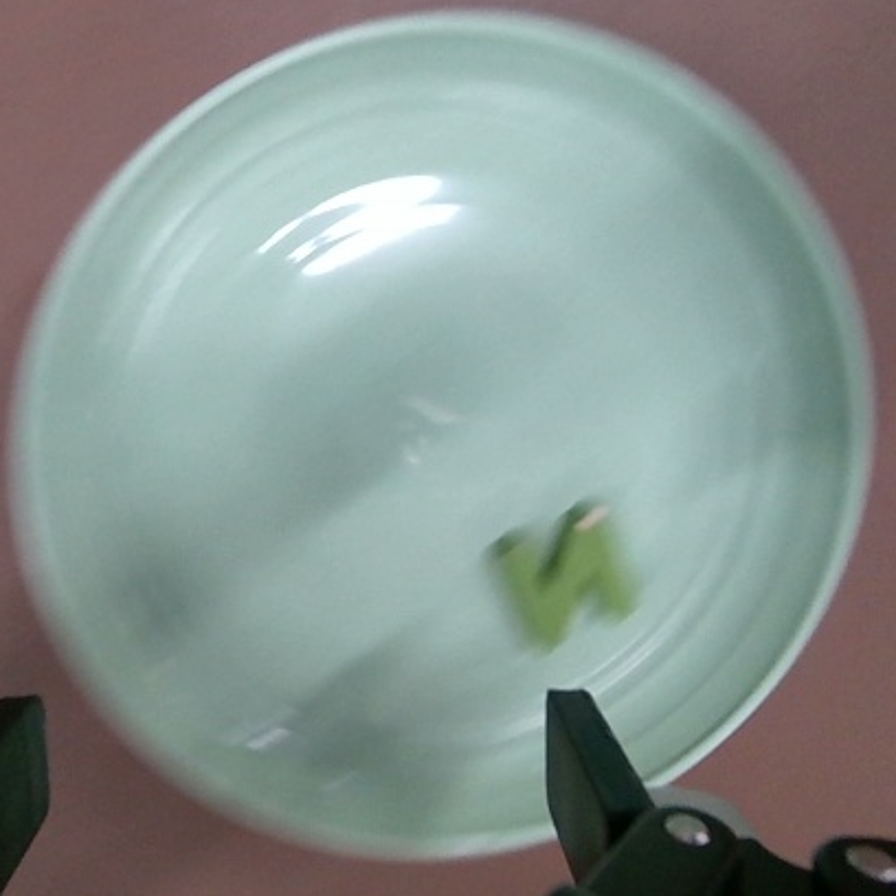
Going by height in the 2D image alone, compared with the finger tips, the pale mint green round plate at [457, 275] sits higher.
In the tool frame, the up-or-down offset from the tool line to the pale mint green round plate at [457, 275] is 3.3 in up.
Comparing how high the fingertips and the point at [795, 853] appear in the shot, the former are higher.
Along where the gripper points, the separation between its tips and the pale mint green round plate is 2.3 in.
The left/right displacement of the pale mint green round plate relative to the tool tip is 1.5 in to the right.
